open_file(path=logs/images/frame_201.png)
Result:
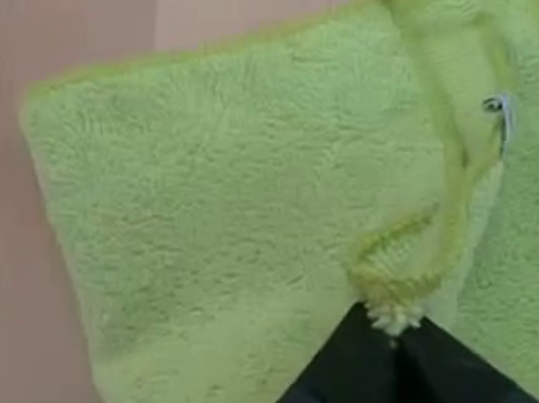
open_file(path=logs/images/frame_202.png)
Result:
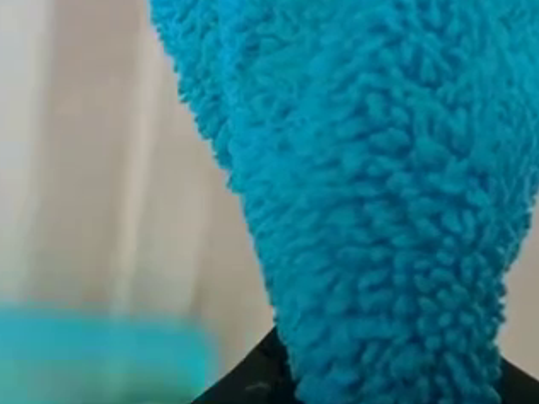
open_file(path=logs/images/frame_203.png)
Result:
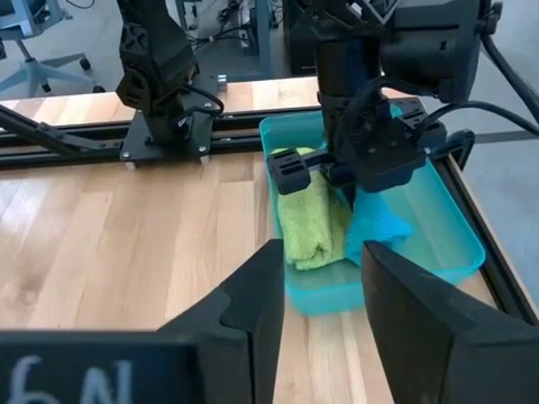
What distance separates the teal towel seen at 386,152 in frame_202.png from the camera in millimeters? 62 millimeters.
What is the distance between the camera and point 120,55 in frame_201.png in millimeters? 191 millimeters, roughly.
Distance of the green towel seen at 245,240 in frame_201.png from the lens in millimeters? Approximately 155 millimeters.
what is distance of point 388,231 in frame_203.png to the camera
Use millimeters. It's roughly 366 millimeters from the lens.
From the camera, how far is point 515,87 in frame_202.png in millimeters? Close to 69 millimeters.
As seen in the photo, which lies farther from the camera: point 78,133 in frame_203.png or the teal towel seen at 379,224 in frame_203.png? Point 78,133 in frame_203.png is more distant.
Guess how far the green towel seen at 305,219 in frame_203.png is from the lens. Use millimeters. About 393 millimeters from the camera.
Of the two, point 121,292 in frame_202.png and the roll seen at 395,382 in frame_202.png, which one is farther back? It would be point 121,292 in frame_202.png.
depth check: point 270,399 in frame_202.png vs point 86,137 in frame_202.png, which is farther That's point 86,137 in frame_202.png.
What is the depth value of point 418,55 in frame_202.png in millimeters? Depth: 64 millimeters.
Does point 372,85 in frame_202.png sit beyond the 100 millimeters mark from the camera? No.
